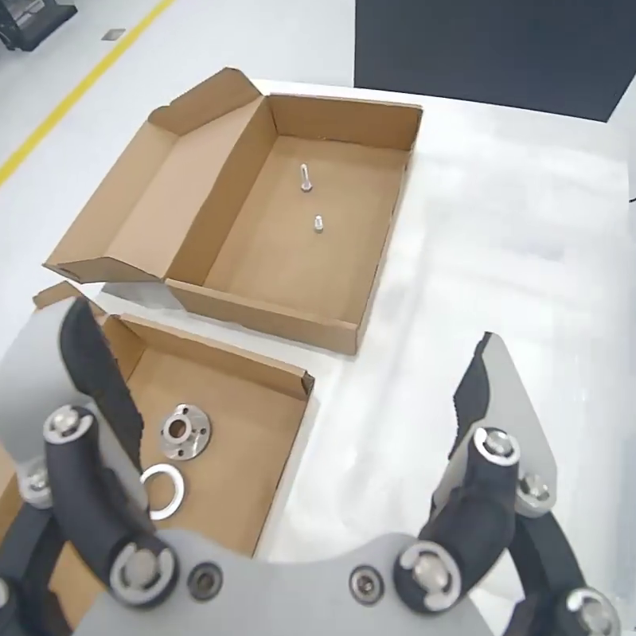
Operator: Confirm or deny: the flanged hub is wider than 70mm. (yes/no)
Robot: No
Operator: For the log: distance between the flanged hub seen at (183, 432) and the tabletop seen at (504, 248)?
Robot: 412mm
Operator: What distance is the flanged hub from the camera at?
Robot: 386mm
